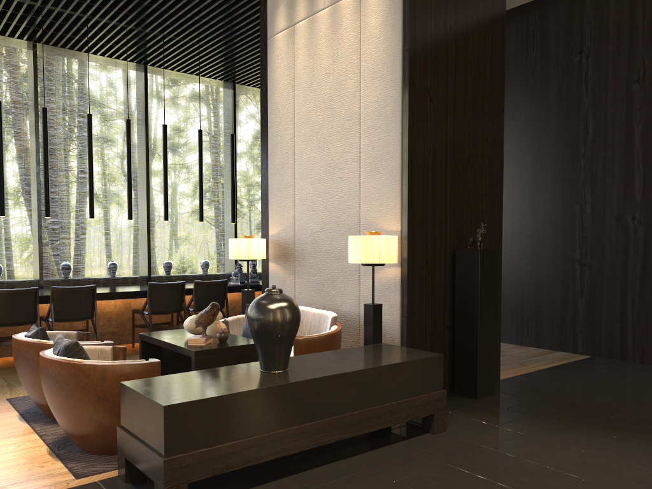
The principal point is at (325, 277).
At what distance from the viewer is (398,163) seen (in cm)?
446

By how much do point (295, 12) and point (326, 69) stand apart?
810 millimetres

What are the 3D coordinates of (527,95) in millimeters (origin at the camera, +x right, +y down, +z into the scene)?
(2449, -2213, 6851)

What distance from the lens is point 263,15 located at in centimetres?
586

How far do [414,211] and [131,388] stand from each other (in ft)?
8.30

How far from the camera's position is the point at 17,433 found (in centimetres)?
374

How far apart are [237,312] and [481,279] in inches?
176

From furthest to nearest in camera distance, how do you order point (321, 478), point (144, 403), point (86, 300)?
point (86, 300) > point (321, 478) > point (144, 403)

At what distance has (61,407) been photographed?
3.25 metres

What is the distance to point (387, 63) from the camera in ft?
14.8

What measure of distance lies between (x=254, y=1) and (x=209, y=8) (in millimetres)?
564

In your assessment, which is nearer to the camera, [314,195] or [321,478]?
[321,478]

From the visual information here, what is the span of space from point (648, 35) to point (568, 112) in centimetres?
104

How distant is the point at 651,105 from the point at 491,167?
216cm

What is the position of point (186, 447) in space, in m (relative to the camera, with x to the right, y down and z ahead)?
(-0.64, 0.79, 2.61)

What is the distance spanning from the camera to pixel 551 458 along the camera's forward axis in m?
3.28

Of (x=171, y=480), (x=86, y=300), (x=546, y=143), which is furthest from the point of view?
(x=546, y=143)

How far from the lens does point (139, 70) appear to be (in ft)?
27.5

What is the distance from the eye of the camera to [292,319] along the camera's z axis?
124 inches

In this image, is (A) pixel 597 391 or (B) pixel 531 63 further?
(B) pixel 531 63

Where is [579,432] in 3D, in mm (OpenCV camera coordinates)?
(1684, 1023, 3740)

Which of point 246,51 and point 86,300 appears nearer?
point 86,300

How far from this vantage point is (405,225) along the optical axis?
173 inches
